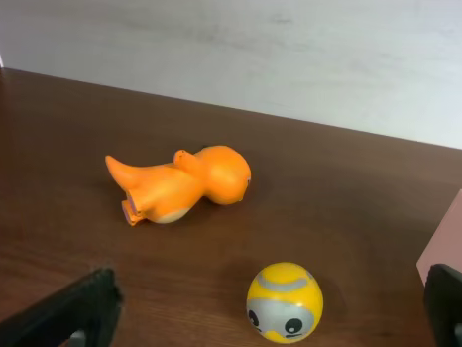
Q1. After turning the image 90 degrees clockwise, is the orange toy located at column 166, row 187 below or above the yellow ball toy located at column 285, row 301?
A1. Above

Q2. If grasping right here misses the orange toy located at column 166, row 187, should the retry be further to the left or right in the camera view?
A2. Left

